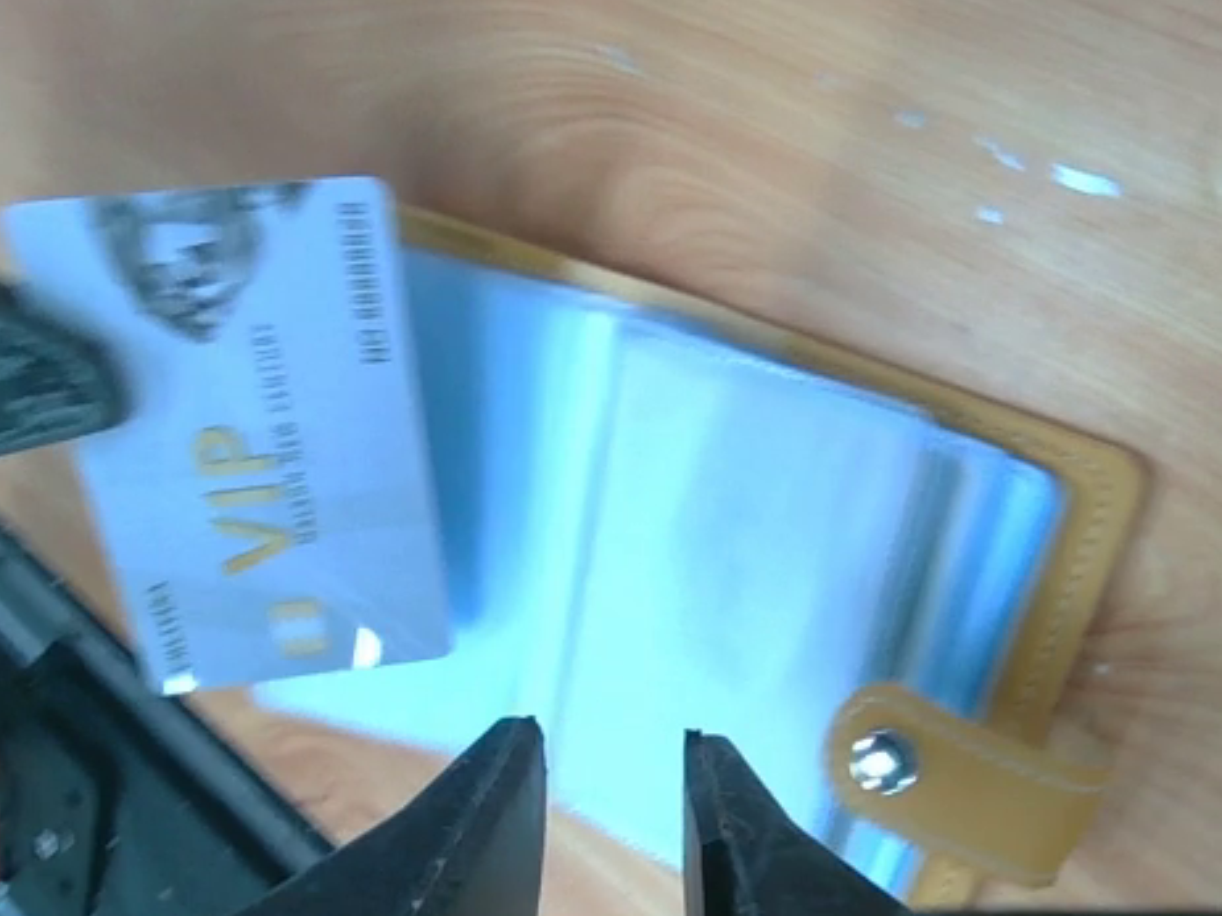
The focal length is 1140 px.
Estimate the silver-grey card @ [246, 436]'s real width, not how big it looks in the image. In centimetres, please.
I'd put it at 5.3 centimetres.

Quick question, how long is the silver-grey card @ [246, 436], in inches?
I make the silver-grey card @ [246, 436] about 3.2 inches.

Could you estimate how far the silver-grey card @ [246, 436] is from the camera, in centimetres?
Around 17.8 centimetres.

